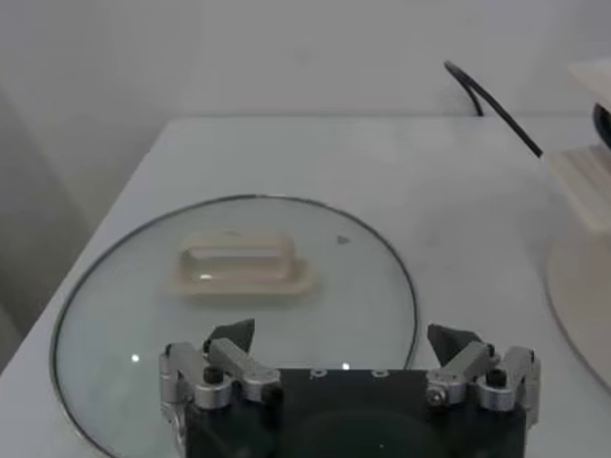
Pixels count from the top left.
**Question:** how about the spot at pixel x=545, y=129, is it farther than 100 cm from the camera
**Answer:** No

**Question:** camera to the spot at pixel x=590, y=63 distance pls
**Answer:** 21.7 cm

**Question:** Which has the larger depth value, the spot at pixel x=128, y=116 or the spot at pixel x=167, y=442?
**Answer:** The spot at pixel x=128, y=116

